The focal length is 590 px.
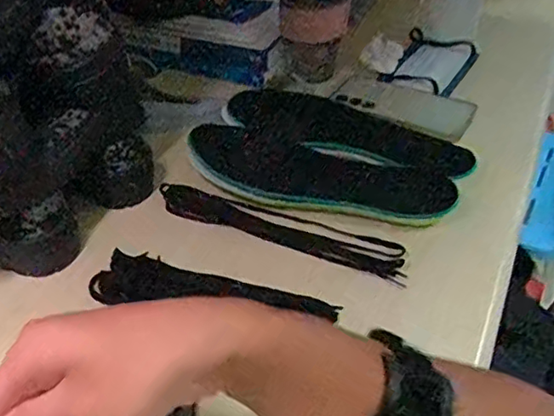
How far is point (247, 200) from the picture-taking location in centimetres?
58.1

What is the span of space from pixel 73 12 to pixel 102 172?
0.470 ft

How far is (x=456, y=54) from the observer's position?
846 mm

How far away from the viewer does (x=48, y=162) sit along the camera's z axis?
0.471 metres

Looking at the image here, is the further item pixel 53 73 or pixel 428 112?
pixel 428 112

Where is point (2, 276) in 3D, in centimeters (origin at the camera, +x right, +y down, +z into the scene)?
(-23.8, 5.9, 49.0)

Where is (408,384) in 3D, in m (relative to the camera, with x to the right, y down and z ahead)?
(0.065, 0.089, 0.308)

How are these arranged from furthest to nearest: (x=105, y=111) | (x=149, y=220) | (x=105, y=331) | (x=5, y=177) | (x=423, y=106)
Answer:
(x=423, y=106), (x=149, y=220), (x=105, y=111), (x=5, y=177), (x=105, y=331)

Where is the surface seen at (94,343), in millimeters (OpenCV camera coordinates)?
(-82, 60, 256)

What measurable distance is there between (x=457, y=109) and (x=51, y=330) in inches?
23.71

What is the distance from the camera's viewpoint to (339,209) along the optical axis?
56.7cm

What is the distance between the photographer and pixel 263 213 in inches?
22.53

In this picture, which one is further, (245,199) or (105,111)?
(245,199)

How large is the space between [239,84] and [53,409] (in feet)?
1.942

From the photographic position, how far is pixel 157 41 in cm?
78.9

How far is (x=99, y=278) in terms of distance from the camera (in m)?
0.484

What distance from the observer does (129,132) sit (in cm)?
54.4

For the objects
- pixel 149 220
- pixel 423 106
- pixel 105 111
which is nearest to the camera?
pixel 105 111

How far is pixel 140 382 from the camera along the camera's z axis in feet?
0.826

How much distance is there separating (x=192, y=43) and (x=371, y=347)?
22.26 inches

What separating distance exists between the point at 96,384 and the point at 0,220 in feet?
0.855

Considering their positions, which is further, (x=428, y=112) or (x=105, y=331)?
(x=428, y=112)
